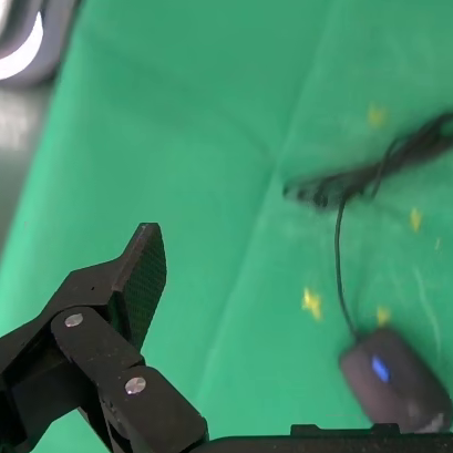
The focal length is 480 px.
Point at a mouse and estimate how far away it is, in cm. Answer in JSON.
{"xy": [395, 380], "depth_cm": 34.8}
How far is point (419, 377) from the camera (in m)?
0.350
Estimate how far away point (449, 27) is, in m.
0.348
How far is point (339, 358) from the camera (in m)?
0.366
